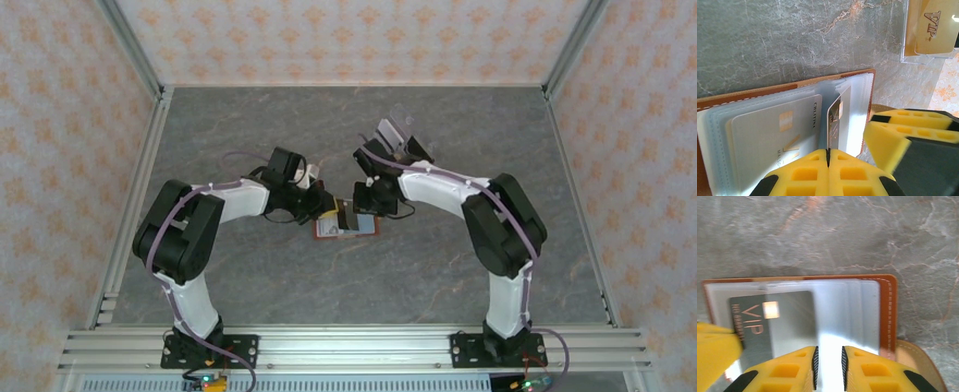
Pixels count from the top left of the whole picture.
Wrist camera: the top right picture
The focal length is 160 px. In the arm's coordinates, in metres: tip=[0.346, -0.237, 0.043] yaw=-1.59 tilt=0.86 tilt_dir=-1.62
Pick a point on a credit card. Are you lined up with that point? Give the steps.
Credit card: at (834, 119)
Going straight down, the gripper lands at: (807, 144)
Error right in the picture ≈ 0.024 m
Error up in the picture ≈ 0.008 m
Picture right, in the arm's axes = (cos(yaw), sin(yaw)) = (cos(-1.59), sin(-1.59)) = (-0.019, -1.000)
Picture up, in the arm's axes = (-sin(yaw), cos(yaw)) = (1.000, -0.019)
Move = error right × picture right + error up × picture up = 0.024 × (-0.019, -1.000) + 0.008 × (1.000, -0.019) = (0.008, -0.024) m
New position = tip + move = (0.346, -0.237) + (0.008, -0.024) = (0.354, -0.261) m
Distance to move = √(0.008² + (-0.024)²) = 0.025 m
Lined up (within 0.02 m)? 0.025 ≥ 0.02, so no
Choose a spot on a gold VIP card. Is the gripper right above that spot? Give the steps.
Gold VIP card: at (930, 28)
Going straight down, the gripper lands at: (807, 144)
Error right in the picture ≈ 0.182 m
Error up in the picture ≈ 0.059 m
Picture right, in the arm's axes = (cos(yaw), sin(yaw)) = (cos(-1.59), sin(-1.59)) = (-0.019, -1.000)
Picture up, in the arm's axes = (-sin(yaw), cos(yaw)) = (1.000, -0.019)
Move = error right × picture right + error up × picture up = 0.182 × (-0.019, -1.000) + 0.059 × (1.000, -0.019) = (0.056, -0.183) m
New position = tip + move = (0.346, -0.237) + (0.056, -0.183) = (0.402, -0.420) m
Distance to move = √(0.056² + (-0.183)²) = 0.191 m
Lined up (within 0.02 m)? 0.191 ≥ 0.02, so no
